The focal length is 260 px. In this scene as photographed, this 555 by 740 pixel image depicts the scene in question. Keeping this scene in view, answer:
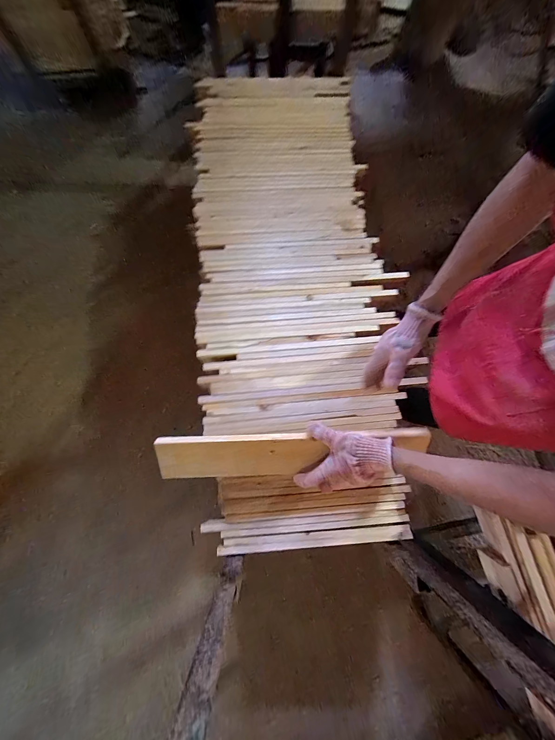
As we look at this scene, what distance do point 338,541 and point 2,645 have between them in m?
1.201

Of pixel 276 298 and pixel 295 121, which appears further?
pixel 295 121

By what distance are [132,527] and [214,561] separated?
33.7 centimetres

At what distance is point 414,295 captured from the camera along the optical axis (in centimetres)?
127.6

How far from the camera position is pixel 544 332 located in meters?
0.450

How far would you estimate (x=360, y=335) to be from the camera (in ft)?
2.322

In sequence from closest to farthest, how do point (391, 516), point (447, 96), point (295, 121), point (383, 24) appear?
point (391, 516) → point (295, 121) → point (447, 96) → point (383, 24)

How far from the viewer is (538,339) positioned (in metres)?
0.468

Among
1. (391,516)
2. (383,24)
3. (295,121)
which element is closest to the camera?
(391,516)

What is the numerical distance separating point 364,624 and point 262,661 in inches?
15.00

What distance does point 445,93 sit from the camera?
1.164m

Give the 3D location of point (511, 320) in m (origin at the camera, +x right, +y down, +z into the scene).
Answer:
(0.455, -0.096, 0.512)

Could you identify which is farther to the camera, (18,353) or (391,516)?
(18,353)

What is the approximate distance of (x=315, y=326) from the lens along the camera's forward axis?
0.710 meters

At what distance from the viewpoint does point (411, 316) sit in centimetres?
44.5

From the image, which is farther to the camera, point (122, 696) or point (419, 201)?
point (419, 201)

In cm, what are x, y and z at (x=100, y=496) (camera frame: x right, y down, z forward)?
(-68.3, 48.6, 101.4)

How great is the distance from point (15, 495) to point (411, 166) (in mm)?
2068

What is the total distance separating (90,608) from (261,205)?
1.489 m

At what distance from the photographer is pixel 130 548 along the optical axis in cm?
98.9

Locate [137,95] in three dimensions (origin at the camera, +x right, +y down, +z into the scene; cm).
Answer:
(-55.6, -109.4, 104.7)

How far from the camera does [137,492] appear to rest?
103.3cm

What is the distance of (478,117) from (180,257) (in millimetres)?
1435
